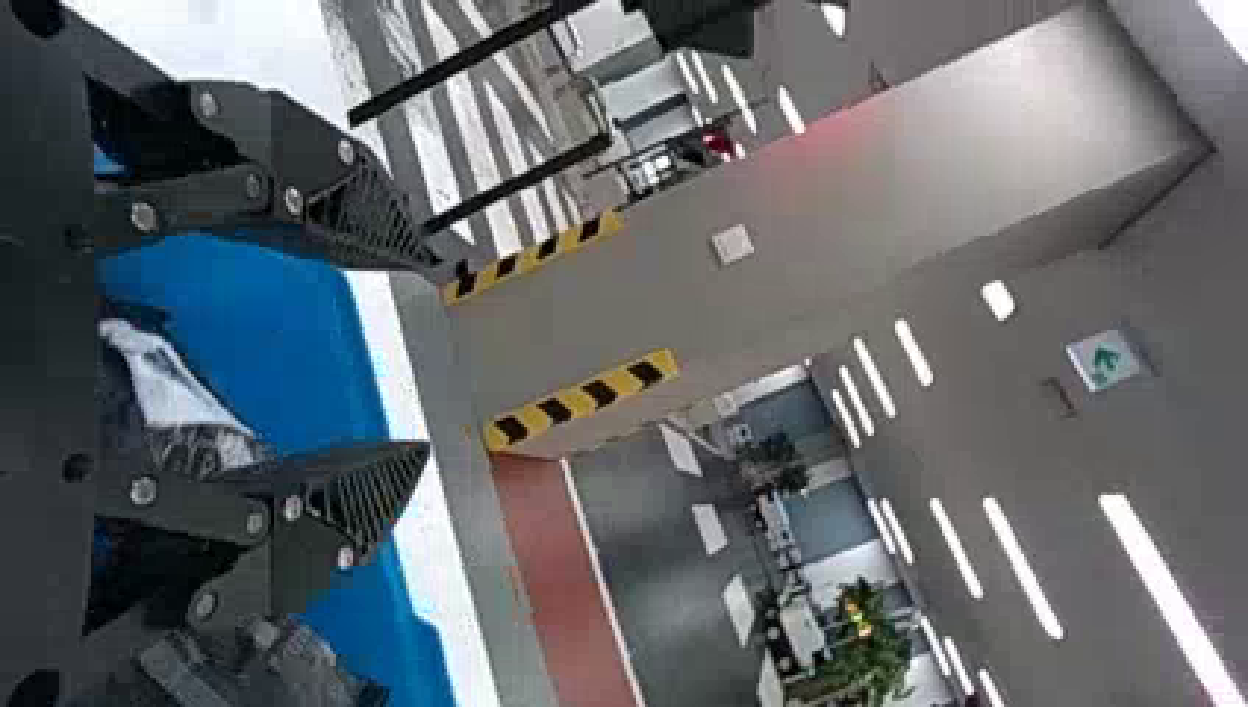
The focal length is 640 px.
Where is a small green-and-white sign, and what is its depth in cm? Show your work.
Pixel: (1102, 354)
Endpoints: (1078, 371), (1132, 347)
Size in the image = sqrt((1132 - 1078)^2 + (371 - 347)^2) = 59 px
Actual size: about 25.0 cm
Depth = focal length * actual size / size in the image = 640 * 25.0 / 59 = 271.2 cm
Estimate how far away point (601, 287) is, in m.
2.49
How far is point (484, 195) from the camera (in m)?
2.62
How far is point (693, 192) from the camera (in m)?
2.49
